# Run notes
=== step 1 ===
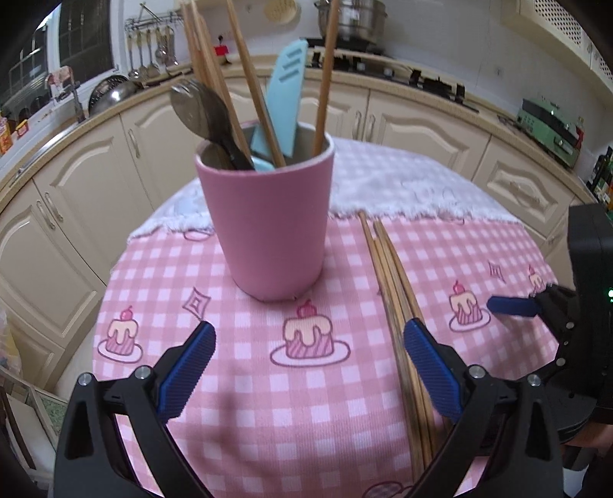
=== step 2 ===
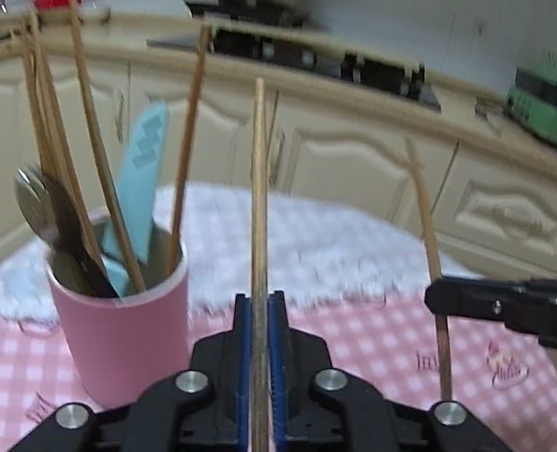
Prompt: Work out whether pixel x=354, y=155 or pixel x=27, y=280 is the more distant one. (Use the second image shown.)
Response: Pixel x=354, y=155.

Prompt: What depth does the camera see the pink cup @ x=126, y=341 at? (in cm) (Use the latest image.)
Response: ~18.2 cm.

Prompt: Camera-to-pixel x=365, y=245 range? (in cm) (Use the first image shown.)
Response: ~22.1 cm.

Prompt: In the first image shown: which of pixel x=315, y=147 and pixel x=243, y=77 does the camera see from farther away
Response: Pixel x=243, y=77.

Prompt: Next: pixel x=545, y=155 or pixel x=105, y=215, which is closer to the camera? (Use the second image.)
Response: Pixel x=105, y=215.

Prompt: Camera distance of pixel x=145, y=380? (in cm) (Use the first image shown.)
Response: ~6.0 cm.

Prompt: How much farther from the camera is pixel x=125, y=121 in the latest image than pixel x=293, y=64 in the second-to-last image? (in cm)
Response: 83.9 cm.

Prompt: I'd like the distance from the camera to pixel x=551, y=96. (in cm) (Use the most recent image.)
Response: ~75.0 cm.

